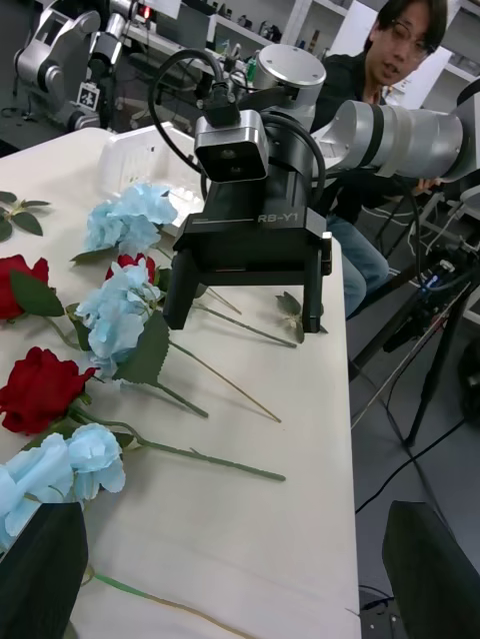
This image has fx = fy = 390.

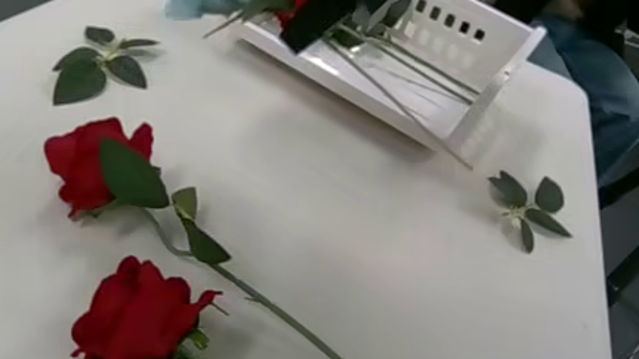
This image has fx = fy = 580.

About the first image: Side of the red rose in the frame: left.
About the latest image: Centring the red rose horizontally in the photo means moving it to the right.
